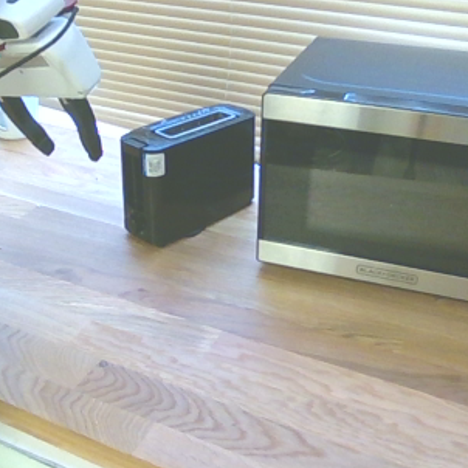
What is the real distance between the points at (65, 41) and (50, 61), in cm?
2.8
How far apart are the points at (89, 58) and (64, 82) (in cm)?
3.6
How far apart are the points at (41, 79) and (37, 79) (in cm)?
0.5
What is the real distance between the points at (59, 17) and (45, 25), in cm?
1.7
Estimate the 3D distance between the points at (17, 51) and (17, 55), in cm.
0.5
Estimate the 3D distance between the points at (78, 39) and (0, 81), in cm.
12.6
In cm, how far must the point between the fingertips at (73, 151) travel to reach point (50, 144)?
4.0
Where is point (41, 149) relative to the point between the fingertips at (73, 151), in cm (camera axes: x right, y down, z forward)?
-4.3, -0.3, 1.0
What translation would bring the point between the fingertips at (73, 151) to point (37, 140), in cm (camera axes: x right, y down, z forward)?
-4.4, -1.4, 0.1
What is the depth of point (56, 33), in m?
0.597
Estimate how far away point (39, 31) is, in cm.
59.3
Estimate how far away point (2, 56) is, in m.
0.651
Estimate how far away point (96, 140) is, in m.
0.716
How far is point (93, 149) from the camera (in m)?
0.715
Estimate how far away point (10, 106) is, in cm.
72.4
